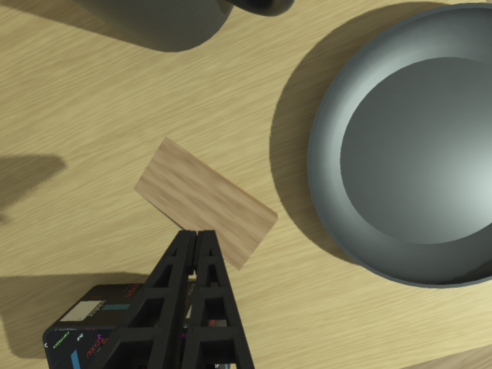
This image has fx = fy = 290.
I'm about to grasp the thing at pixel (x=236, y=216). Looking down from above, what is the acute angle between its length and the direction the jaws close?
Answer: 35 degrees
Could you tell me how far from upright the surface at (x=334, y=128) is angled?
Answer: 64 degrees
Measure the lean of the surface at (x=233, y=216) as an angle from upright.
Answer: 81 degrees
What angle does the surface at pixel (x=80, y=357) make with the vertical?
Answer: 0 degrees
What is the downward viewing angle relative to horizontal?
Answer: 78 degrees
